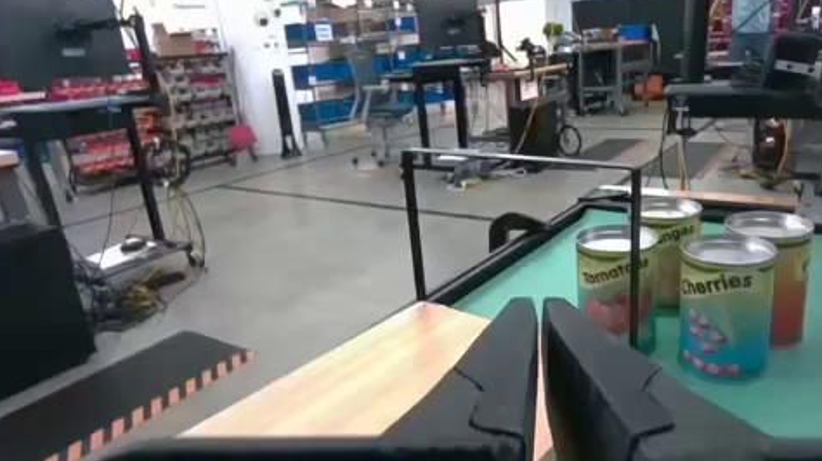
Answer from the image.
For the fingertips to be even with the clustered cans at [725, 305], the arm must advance 255mm.
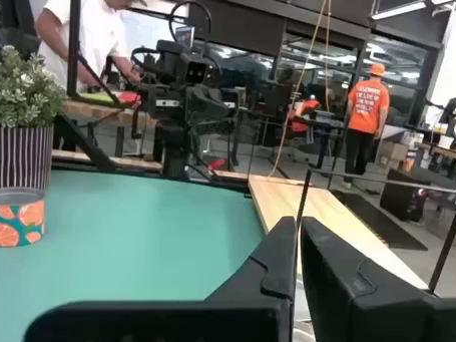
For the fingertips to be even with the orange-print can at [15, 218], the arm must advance 244mm.
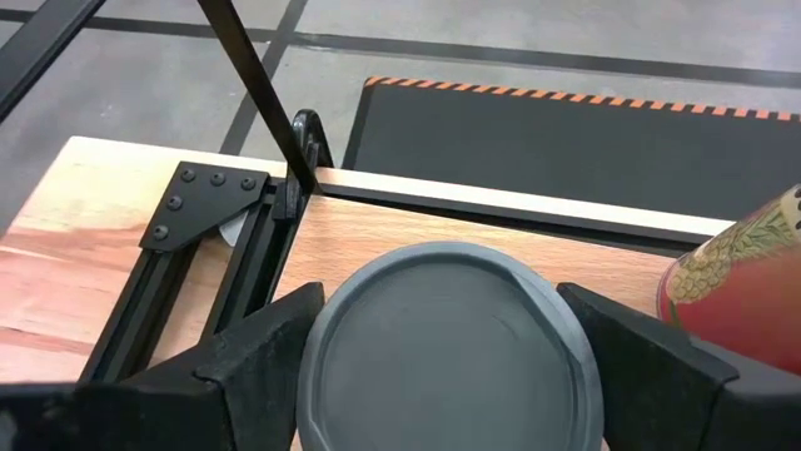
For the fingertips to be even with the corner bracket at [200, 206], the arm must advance 138mm.
